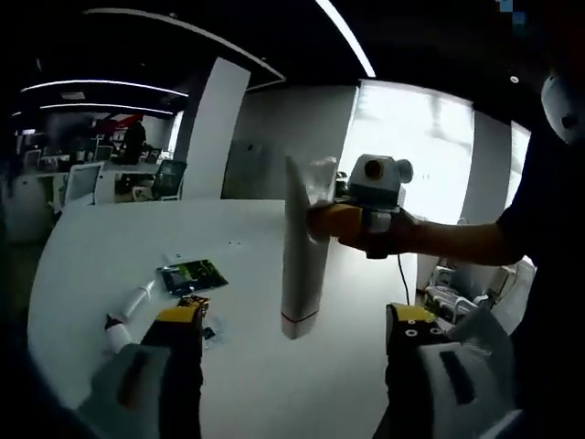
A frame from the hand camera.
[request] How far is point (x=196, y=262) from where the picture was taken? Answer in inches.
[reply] 18.1in
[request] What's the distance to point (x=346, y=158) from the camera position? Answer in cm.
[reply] 255.7cm
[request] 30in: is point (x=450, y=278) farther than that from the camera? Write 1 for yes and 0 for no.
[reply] 1
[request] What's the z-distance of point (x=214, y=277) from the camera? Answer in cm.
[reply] 43.0cm
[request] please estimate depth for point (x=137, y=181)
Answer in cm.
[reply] 218.8cm
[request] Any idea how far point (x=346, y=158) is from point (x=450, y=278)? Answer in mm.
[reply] 2034mm
